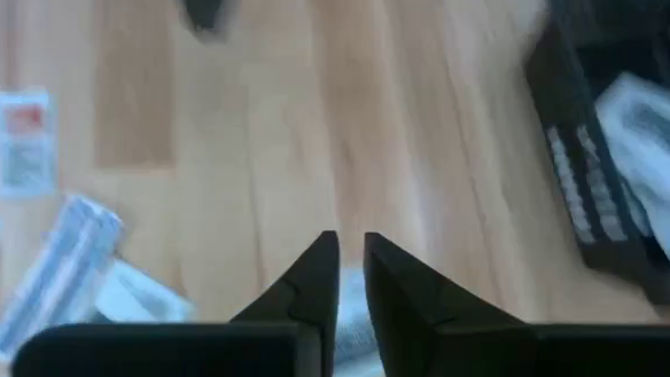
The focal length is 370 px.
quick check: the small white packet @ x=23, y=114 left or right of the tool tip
left
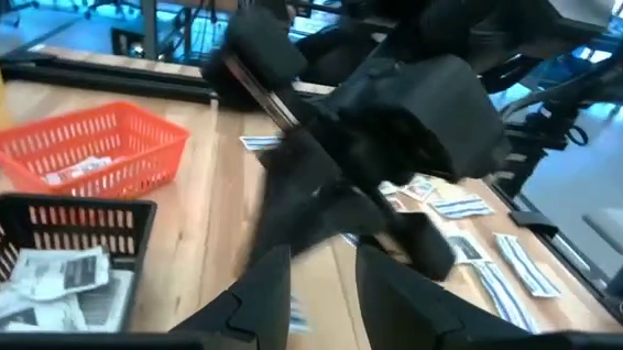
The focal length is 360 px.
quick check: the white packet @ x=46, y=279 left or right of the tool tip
left
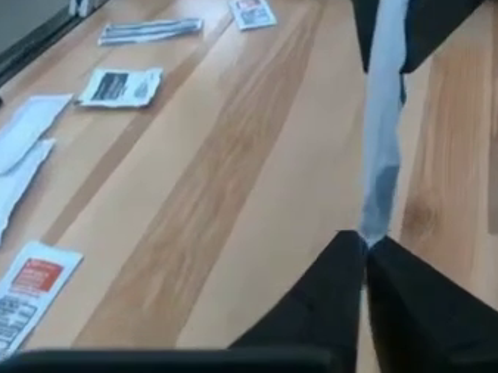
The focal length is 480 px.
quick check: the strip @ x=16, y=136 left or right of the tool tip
left
